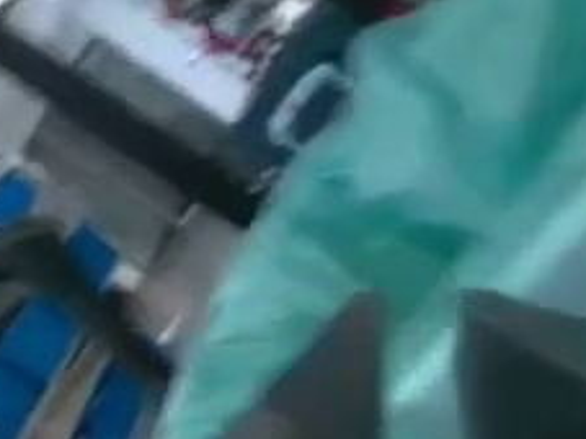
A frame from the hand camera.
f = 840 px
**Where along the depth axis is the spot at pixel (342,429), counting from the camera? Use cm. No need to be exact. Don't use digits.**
Seven centimetres.

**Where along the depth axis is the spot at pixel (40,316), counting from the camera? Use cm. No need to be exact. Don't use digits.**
Four hundred forty-three centimetres.

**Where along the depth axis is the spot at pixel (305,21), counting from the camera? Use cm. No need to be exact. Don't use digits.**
Two hundred fifty-six centimetres.

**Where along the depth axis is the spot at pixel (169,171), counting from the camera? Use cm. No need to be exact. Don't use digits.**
Seventy-nine centimetres.

